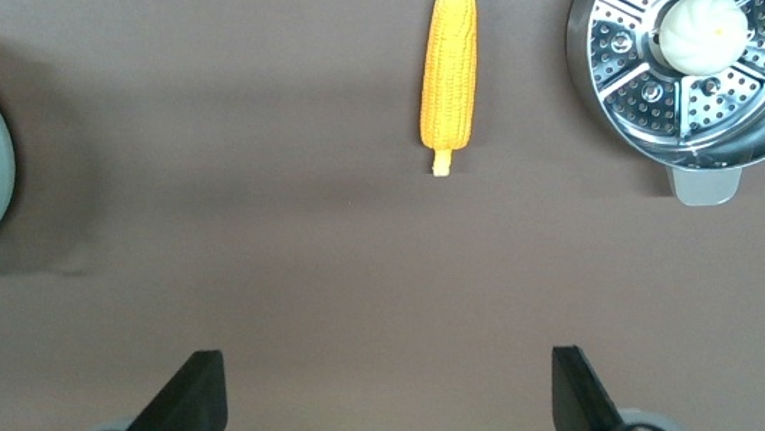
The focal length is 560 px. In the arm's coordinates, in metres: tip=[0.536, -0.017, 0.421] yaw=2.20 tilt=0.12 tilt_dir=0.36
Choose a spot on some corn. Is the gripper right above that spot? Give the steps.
Corn: pixel (447, 102)
Spot straight below the gripper: (424, 123)
Gap right in the picture ≈ 0.022 m
Gap up in the picture ≈ 0.022 m
Picture right, in the arm's axes = (cos(yaw), sin(yaw)) = (cos(2.20), sin(2.20)) = (-0.589, 0.808)
Picture up, in the arm's axes = (-sin(yaw), cos(yaw)) = (-0.808, -0.589)
Move = gap right · picture right + gap up · picture up = 0.022 · (-0.589, 0.808) + 0.022 · (-0.808, -0.589) = (-0.031, 0.005) m
Goal = tip + move = (0.536, -0.017) + (-0.031, 0.005) = (0.505, -0.012) m
Length of the move = √((-0.031)² + 0.005²) = 0.031 m
Lined up (within 0.02 m)? 0.031 ≥ 0.02, so no
